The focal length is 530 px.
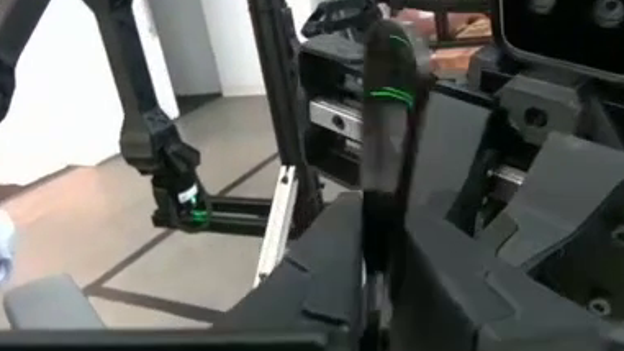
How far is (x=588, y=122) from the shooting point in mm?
153

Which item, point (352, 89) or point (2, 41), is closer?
point (352, 89)

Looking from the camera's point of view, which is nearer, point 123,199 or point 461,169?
point 461,169

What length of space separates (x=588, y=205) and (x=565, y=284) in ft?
0.088

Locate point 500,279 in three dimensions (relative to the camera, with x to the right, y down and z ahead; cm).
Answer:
(2.5, 1.3, 6.9)

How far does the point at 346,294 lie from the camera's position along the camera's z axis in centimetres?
6.8

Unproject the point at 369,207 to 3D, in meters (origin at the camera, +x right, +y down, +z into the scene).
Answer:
(0.010, 0.005, 0.092)

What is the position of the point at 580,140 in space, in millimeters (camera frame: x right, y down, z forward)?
(73, -10, 141)

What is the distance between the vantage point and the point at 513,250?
0.135 meters

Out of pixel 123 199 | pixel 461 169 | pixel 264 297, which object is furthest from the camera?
pixel 123 199

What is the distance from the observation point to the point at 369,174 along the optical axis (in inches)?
3.54

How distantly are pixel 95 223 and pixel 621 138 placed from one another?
360.3 cm

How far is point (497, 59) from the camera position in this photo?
172mm

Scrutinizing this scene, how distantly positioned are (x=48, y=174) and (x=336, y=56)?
4.516 m

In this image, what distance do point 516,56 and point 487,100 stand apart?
0.018m

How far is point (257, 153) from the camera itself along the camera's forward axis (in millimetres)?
3625

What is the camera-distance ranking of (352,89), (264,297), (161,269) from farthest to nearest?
(161,269) > (352,89) > (264,297)

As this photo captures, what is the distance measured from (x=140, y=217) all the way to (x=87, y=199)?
65.5 centimetres

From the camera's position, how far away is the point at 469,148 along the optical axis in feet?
0.509

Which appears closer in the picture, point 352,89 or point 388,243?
point 388,243

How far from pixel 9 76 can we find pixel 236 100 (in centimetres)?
444.8

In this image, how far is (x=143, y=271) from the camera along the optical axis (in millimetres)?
2908

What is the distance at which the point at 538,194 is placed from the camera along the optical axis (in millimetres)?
140
